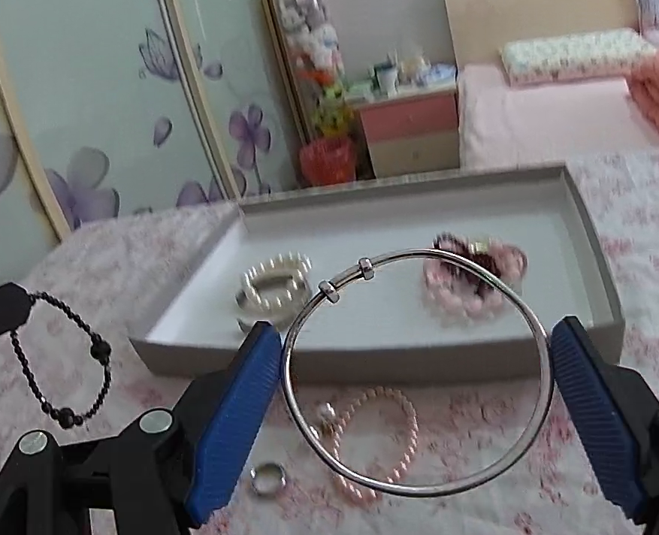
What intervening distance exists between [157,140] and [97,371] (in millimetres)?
1245

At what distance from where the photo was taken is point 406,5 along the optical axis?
6.479 feet

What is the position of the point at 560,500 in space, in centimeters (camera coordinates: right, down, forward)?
(9.7, 11.0, 17.3)

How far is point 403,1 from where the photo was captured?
1965 mm

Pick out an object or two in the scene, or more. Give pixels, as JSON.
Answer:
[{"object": "pink pearl bracelet", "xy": [388, 440]}, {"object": "silver ring", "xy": [269, 481]}, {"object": "thin silver bangle", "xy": [418, 491]}]

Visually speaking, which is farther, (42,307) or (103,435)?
(42,307)

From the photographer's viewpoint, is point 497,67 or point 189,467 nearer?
point 189,467

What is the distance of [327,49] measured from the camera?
2.027 metres

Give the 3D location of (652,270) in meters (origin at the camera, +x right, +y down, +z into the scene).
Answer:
(0.220, 0.008, 0.264)

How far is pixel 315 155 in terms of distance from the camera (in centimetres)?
216.0

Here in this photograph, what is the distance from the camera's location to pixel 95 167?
3.857 ft

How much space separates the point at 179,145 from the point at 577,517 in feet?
5.299

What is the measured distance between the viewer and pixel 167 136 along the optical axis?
1.484 metres

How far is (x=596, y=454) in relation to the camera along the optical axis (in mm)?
79

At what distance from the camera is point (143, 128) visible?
137.1cm

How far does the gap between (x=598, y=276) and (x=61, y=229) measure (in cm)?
111.7

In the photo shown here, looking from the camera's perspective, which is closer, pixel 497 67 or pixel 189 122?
pixel 189 122

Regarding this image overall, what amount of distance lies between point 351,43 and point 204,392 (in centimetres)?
236.6
